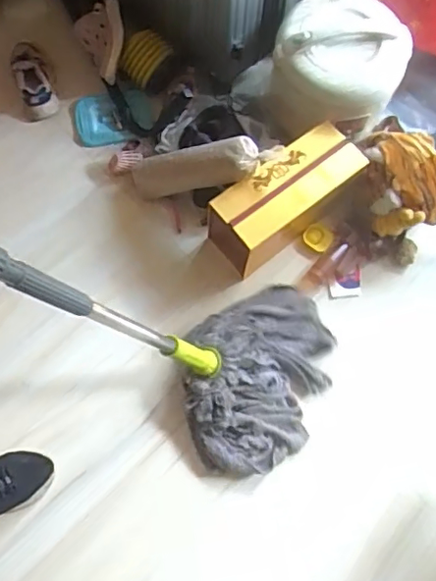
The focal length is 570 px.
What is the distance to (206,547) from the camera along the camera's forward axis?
3.484 ft

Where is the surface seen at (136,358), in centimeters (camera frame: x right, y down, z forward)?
(-15.8, 13.1, 113.5)

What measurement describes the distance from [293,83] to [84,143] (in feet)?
1.631

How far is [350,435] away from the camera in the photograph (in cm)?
113.2

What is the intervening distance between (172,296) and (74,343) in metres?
0.215

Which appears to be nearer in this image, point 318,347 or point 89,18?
point 318,347

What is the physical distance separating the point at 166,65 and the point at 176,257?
0.443 metres

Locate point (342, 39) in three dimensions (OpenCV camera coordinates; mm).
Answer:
(236, -474, 1039)

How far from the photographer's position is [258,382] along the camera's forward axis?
3.606 feet

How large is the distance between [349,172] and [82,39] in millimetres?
686

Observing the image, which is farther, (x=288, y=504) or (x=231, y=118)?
(x=231, y=118)

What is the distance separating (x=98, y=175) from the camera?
1250mm

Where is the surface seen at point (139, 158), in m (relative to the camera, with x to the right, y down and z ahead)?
(-0.170, -0.289, 1.225)

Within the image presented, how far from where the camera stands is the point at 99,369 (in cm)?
113.7

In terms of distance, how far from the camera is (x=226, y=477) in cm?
108.5

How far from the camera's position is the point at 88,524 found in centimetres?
106.7

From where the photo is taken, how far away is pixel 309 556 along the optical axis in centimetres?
105.0

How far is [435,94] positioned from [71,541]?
121.2 cm

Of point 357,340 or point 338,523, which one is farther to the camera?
point 357,340

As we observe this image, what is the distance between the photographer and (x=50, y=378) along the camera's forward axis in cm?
114.0

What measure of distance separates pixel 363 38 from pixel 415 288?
53.1 cm
